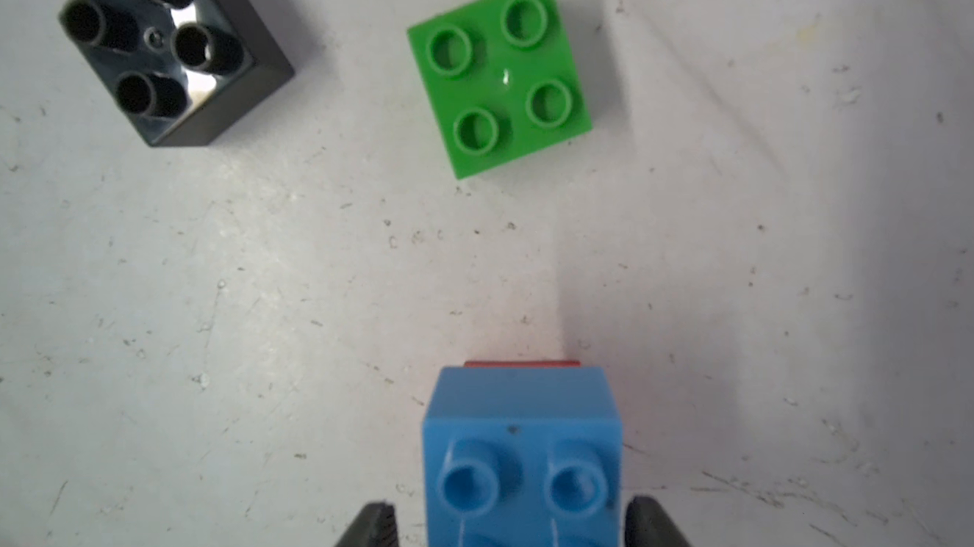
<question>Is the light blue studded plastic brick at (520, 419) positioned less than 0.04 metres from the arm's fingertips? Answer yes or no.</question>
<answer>Yes</answer>
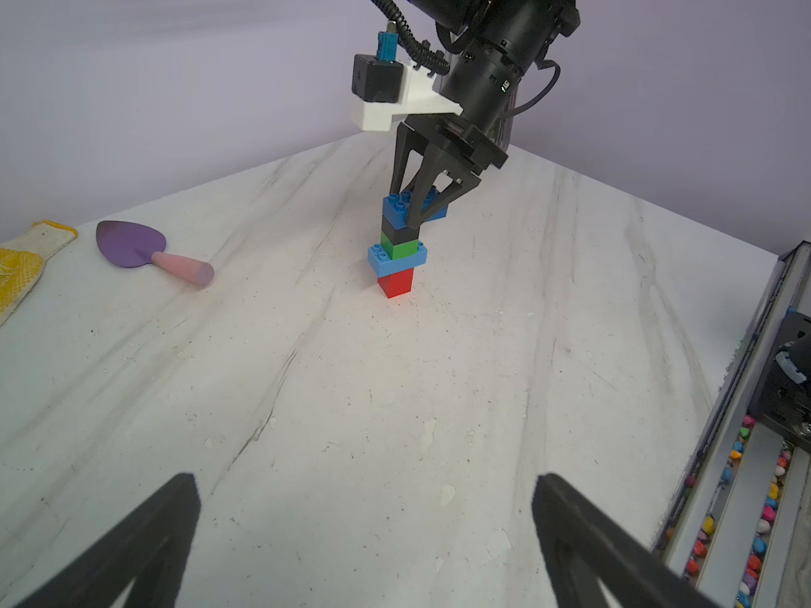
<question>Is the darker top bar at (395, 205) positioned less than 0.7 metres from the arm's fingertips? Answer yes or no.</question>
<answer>Yes</answer>
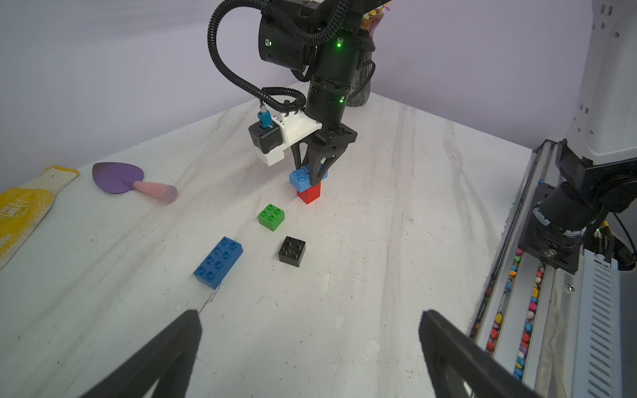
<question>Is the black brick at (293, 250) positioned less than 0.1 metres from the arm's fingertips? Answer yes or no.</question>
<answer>No</answer>
